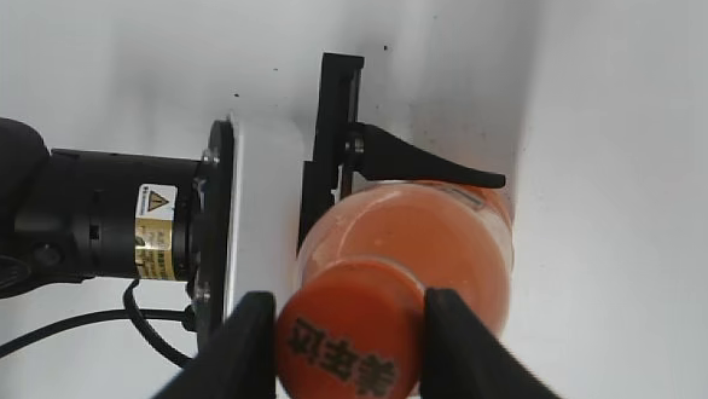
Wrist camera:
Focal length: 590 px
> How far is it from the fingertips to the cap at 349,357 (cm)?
1.6 centimetres.
